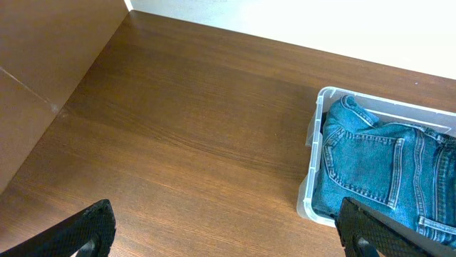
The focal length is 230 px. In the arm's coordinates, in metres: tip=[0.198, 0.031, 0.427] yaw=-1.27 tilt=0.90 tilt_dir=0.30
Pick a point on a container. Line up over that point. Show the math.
Container: at (313, 143)
Going straight down, the gripper lands at: (227, 234)
Offset right in the image ≈ 0.163 m
Offset up in the image ≈ 0.157 m
Image right, in the arm's axes = (cos(yaw), sin(yaw)) = (cos(-1.27), sin(-1.27)) = (0.296, -0.955)
Image up, in the arm's axes = (-sin(yaw), cos(yaw)) = (0.955, 0.296)
Move = offset right · image right + offset up · image up = 0.163 · (0.296, -0.955) + 0.157 · (0.955, 0.296) = (0.198, -0.109) m
New position = tip + move = (0.198, 0.031) + (0.198, -0.109) = (0.396, -0.078) m
Length of the move = √(0.198² + (-0.109)²) = 0.226 m
Lined up already (within 0.02 m)? 0.226 ≥ 0.02, so no
